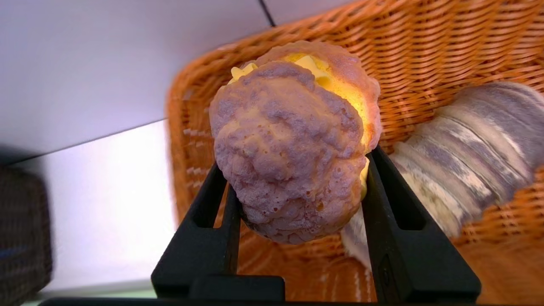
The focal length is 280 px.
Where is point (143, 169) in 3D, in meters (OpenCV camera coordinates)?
(-0.139, 0.016, 0.293)

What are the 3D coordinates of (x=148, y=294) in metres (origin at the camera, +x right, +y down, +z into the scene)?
(-0.122, 0.136, 0.266)

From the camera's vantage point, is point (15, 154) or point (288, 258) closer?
point (288, 258)

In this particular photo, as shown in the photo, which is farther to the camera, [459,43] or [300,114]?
[459,43]

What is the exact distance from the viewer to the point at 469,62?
0.185 meters

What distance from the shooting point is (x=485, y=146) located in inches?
6.13

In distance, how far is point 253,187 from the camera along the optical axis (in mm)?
96

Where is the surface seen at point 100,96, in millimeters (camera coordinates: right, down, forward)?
(-142, -48, 224)

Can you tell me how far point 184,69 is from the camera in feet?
0.598

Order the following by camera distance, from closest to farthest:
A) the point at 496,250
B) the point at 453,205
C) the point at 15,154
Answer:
the point at 453,205 < the point at 496,250 < the point at 15,154

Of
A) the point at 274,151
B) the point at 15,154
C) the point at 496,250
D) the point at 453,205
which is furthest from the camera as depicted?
the point at 15,154

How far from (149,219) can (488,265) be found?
28.4 cm

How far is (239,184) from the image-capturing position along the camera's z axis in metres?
0.098

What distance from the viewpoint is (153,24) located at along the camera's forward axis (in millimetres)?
155

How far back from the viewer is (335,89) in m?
0.105

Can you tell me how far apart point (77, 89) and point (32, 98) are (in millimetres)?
37

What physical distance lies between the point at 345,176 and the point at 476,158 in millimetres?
109

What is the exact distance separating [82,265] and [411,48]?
1.216 ft

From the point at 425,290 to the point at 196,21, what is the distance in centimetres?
16.5

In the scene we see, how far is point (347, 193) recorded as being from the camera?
96 millimetres

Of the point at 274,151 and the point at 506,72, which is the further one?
the point at 506,72

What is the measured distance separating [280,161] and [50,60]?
175 mm

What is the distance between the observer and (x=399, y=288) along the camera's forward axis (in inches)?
2.93
